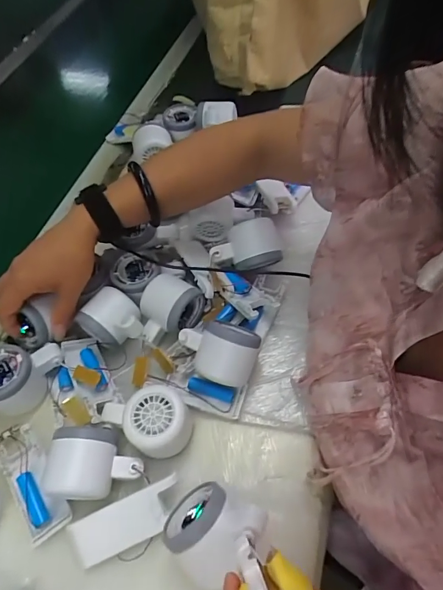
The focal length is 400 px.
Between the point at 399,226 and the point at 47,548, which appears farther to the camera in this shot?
the point at 47,548

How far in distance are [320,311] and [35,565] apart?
1.125 feet

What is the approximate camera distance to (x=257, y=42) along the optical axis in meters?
0.60

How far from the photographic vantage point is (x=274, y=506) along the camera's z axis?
1.188 ft

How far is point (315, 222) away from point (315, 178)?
0.18 m

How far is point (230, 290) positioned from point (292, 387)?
12.8 centimetres

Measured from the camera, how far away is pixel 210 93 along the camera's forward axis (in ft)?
2.82

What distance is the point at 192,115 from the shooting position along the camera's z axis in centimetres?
60.2

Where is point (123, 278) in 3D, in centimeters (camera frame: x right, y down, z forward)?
(-11.2, -1.9, 45.1)

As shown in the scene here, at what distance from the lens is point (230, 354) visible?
15.02 inches

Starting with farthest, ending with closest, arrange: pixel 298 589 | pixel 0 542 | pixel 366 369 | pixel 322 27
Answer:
pixel 322 27
pixel 0 542
pixel 366 369
pixel 298 589

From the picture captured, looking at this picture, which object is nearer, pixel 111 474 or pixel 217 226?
pixel 111 474

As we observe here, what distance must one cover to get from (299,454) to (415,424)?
5.66 inches

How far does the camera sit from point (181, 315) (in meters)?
0.43

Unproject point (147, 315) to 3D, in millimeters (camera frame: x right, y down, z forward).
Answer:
(-83, 23, 444)

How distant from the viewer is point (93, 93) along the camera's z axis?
2201 mm

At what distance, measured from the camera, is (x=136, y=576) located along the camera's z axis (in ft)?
1.10

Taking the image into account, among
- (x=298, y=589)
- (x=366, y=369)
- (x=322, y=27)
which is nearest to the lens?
(x=298, y=589)

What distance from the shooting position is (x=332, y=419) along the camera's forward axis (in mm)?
344

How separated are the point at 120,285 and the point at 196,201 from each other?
5.00 inches

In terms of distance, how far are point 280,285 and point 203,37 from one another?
25.74 inches

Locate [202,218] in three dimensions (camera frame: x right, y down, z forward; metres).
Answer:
(-0.024, -0.096, 0.499)

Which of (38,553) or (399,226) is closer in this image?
(399,226)
